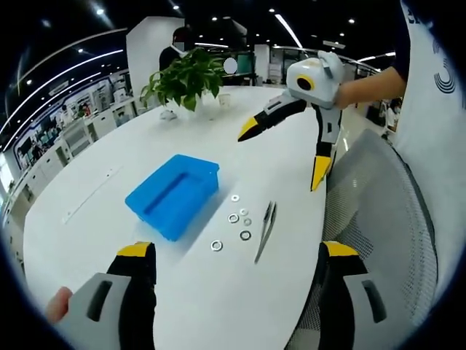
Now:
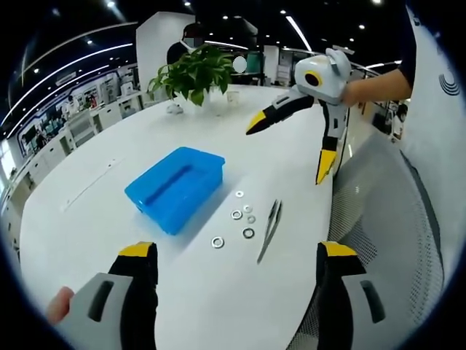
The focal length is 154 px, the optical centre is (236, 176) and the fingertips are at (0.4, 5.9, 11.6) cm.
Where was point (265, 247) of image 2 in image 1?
[261, 248]
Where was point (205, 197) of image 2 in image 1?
[202, 203]
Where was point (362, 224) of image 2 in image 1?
[357, 219]
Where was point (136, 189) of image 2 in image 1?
[136, 199]
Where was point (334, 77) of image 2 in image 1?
[327, 80]
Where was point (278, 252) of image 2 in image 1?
[274, 252]
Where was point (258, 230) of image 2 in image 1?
[255, 231]
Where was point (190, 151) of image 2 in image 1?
[185, 158]
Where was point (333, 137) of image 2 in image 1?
[327, 142]
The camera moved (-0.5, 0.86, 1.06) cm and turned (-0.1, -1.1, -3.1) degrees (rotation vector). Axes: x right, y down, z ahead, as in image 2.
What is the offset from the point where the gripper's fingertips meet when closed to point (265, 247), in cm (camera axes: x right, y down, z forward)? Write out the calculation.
In image 1: (261, 248)
Lens distortion: small
Corrected for the turn = (261, 248) rotated by (0.1, 1.1, 3.1) degrees = (260, 249)
Shift in x = 260 - 265 = -5 px, too small to triangulate
Depth by eye ≈ 20.8 cm
Right of the camera ≈ 4.3 cm
Down from the camera ≈ 10.6 cm
Offset = (right, down, depth) - fingertips = (4.3, 10.6, 20.8) - (0.4, 5.9, 11.6) = (3.9, 4.7, 9.2) cm
Between the fingers? no
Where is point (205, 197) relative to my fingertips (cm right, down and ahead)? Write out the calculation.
In image 1: (202, 203)
Lens distortion: small
Corrected for the turn = (202, 203) rotated by (0.1, 1.1, 3.1) degrees = (204, 201)
Shift in y = 201 - 197 = 4 px, too small to triangulate
Depth by eye ≈ 27.8 cm
Right of the camera ≈ -5.6 cm
Down from the camera ≈ 4.0 cm
Offset = (right, down, depth) - fingertips = (-5.6, 4.0, 27.8) - (0.4, 5.9, 11.6) = (-6.0, -1.9, 16.2) cm
Between the fingers? no
